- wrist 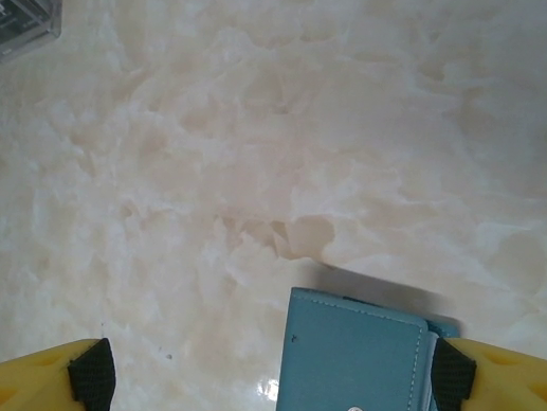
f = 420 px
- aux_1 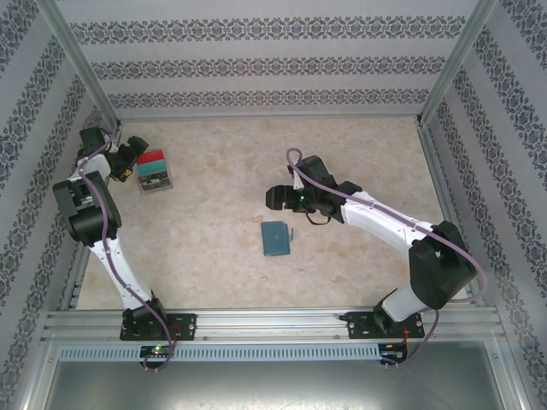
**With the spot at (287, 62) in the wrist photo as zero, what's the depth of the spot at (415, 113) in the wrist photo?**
-0.041 m

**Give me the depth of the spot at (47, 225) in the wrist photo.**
0.364 m

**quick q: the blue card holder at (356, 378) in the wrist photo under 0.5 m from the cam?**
Yes

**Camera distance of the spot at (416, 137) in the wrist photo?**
0.207 m

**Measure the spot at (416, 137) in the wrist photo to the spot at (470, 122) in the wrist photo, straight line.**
0.025 m

